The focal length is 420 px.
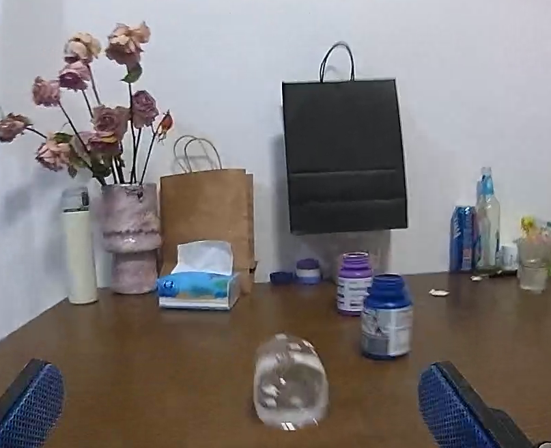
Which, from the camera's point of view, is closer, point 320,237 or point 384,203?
point 384,203

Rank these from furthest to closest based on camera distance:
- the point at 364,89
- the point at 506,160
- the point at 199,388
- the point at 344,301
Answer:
the point at 506,160
the point at 364,89
the point at 344,301
the point at 199,388

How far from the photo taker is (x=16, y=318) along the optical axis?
0.945 metres

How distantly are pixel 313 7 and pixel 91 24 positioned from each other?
1.855 feet

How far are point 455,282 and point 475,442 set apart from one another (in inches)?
35.51

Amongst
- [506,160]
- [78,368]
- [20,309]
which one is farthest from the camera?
[506,160]

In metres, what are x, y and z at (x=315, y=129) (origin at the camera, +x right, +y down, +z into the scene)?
(0.084, -0.197, 0.861)

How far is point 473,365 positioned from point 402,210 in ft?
1.508

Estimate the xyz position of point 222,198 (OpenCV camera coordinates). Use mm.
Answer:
(-112, -55, 898)

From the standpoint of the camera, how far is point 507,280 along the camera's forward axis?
2.887ft

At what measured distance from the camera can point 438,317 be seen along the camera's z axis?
0.652 meters

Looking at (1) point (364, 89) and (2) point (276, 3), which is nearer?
(1) point (364, 89)

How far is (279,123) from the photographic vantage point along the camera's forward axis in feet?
3.182

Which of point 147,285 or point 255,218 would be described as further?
point 255,218

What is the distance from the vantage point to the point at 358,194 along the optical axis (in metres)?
0.864

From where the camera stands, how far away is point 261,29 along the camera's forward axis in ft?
3.121

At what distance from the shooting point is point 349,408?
1.225 feet

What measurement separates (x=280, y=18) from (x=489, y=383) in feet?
2.972

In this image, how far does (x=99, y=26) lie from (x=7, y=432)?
1.080 metres

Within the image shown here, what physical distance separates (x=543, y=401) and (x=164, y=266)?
2.584 ft

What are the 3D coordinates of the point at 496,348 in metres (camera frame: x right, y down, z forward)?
(0.298, 0.161, 0.488)

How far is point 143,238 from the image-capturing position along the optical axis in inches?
33.73

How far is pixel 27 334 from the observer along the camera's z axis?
0.571 m
